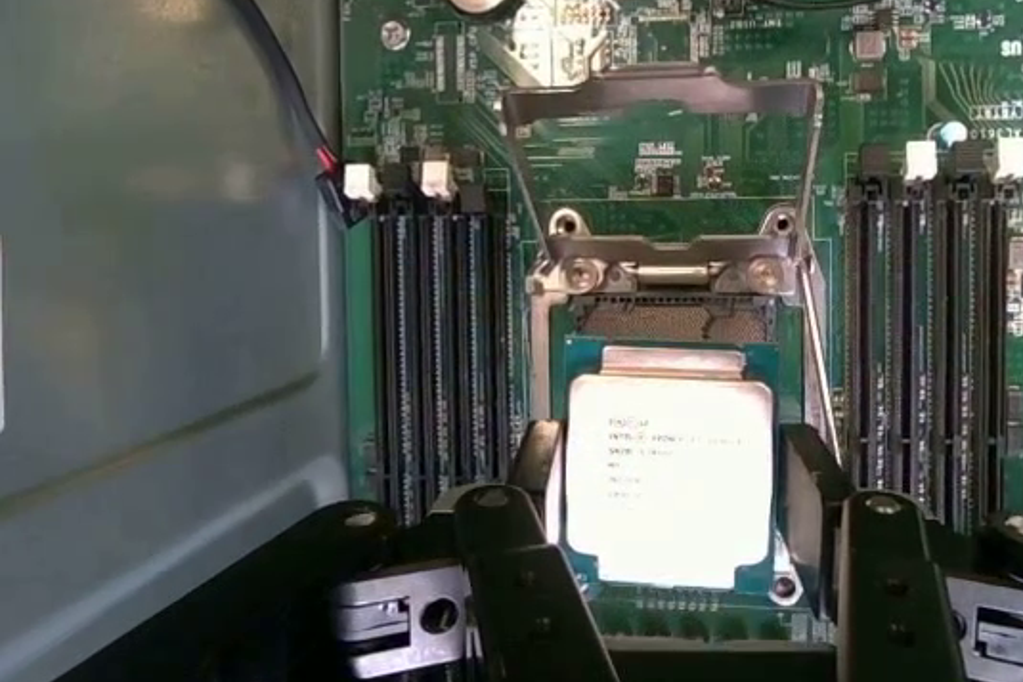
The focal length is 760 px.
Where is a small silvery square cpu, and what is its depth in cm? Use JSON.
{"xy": [664, 476], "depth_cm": 14.5}
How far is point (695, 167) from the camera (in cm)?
19.5
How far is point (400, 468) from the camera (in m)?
0.206
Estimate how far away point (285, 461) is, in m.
0.185
